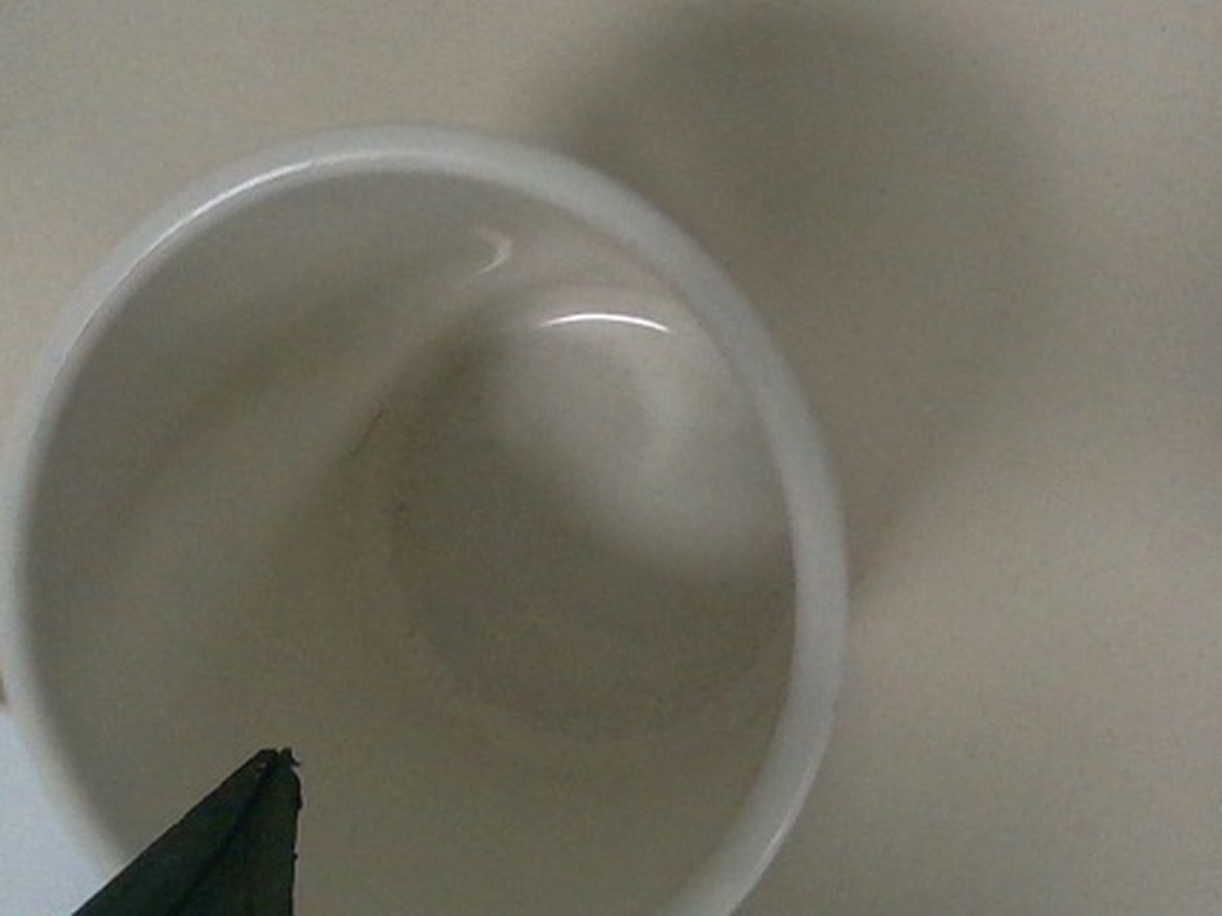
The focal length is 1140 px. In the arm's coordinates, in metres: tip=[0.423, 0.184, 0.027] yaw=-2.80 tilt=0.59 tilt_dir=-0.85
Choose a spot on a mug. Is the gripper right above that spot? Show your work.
Mug: at (422, 473)
Going straight down, the gripper lands at: (732, 729)
Gap right in the image ≈ -0.066 m
Gap up in the image ≈ 0.029 m
Image right, in the arm's axes = (cos(yaw), sin(yaw)) = (cos(-2.80), sin(-2.80)) = (-0.942, -0.335)
Image up, in the arm's axes = (-sin(yaw), cos(yaw)) = (0.335, -0.942)
Move = gap right * image right + gap up * image up = -0.066 * (-0.942, -0.335) + 0.029 * (0.335, -0.942) = (0.072, -0.005) m
New position = tip + move = (0.423, 0.184) + (0.072, -0.005) = (0.495, 0.179) m
Length of the move = sqrt(0.072^2 + (-0.005)^2) = 0.072 m
Lined up (within 0.02 m)? 0.072 >= 0.02, so no
